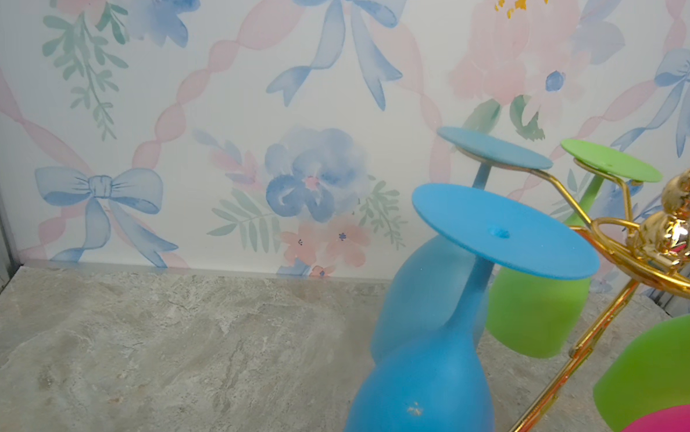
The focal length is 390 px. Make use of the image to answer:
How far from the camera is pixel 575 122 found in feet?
2.02

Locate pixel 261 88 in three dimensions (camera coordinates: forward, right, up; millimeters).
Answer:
(515, -103, 145)

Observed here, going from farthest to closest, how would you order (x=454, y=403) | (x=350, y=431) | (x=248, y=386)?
(x=248, y=386) > (x=350, y=431) > (x=454, y=403)

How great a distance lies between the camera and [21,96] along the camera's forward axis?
47.1 cm

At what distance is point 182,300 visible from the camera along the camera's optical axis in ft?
1.70

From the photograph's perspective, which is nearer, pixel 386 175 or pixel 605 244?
pixel 605 244

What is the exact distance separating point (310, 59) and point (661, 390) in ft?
1.56

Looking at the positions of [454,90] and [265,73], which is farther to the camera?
[454,90]

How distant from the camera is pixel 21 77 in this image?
0.46 m

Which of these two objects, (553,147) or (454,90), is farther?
(553,147)

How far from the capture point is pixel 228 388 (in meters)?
0.42

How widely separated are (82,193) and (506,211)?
54.2 centimetres

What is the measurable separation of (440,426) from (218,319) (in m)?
0.40

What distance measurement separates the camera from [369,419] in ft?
0.59

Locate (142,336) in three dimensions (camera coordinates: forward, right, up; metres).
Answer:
(0.458, -0.236, -0.133)

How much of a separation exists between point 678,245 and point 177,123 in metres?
0.51

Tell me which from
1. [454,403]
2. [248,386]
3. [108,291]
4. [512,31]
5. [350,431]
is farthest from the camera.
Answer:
[512,31]

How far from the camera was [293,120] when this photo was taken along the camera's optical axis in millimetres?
537

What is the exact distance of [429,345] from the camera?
0.589 feet

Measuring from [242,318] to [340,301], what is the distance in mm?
144

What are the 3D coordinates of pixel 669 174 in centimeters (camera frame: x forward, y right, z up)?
(69.5, 59.5, 6.9)

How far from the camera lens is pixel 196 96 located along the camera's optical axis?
19.87 inches

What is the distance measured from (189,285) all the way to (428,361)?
449mm
